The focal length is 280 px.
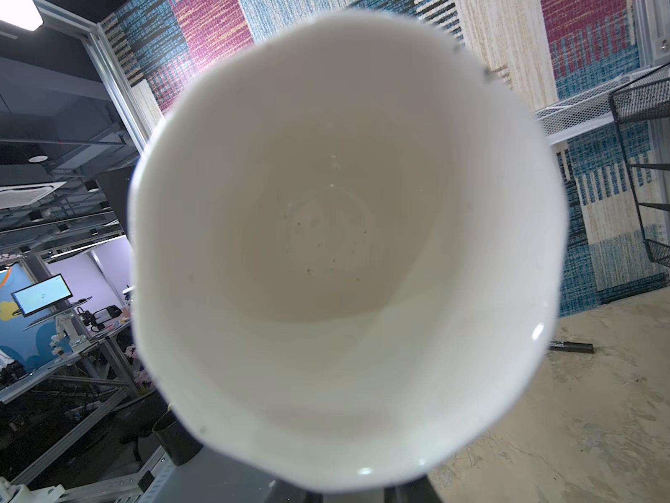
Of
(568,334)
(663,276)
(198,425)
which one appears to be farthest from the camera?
(663,276)

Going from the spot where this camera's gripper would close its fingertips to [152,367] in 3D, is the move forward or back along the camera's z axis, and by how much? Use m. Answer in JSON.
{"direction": "back", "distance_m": 0.041}

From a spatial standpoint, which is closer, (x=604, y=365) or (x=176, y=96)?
(x=604, y=365)

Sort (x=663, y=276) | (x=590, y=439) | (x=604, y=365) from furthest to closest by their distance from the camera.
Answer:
(x=663, y=276) → (x=604, y=365) → (x=590, y=439)

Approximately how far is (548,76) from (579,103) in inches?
3.10

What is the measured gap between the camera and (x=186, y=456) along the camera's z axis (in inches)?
27.54

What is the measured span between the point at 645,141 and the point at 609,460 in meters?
0.557

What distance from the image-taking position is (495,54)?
531mm

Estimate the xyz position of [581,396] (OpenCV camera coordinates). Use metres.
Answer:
(0.385, 0.212, 0.419)

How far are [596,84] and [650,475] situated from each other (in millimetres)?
601

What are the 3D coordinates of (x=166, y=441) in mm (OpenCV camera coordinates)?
(-388, 411, 686)

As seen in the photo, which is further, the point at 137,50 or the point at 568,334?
the point at 137,50

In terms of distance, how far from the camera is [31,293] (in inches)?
106.66

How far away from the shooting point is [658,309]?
48.9cm

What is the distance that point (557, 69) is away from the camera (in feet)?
1.699

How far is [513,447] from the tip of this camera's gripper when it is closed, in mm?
459

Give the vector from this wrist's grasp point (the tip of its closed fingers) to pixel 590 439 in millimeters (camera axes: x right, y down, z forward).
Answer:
(343, 190, 270)

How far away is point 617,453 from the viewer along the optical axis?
33.9 cm

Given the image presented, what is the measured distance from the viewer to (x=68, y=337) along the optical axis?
2569 mm

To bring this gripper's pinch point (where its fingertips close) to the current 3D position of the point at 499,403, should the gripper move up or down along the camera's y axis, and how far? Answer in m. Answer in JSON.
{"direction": "up", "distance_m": 0.022}

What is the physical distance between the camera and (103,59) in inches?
26.23

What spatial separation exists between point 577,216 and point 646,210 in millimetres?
130

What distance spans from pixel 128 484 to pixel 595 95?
49.01 inches

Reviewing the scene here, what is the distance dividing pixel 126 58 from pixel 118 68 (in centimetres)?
2.9

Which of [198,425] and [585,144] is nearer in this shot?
[198,425]

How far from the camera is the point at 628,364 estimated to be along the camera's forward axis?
0.428 m

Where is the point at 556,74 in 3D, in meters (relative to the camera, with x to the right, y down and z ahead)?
(0.432, -0.323, 0.521)
